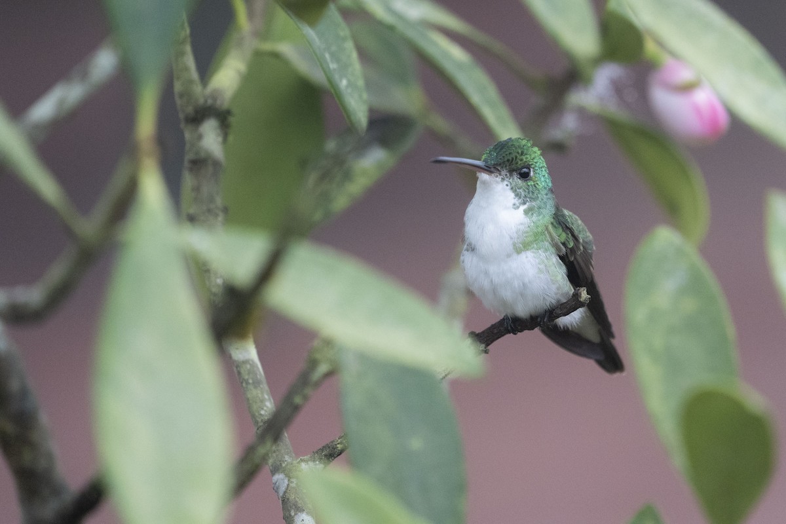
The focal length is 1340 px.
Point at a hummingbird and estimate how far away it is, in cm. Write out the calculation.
Location: (530, 251)
Endpoints: (481, 156), (606, 371)
Size in the image = sqrt((606 - 481)^2 + (371 - 156)^2) = 249 px
Real size: about 6.2 cm
Distance = focal length * real size / size in the image = 1340 * 6.2 / 249 = 33.4 cm
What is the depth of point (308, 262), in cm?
18.3
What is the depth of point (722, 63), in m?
0.25
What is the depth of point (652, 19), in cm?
24.8
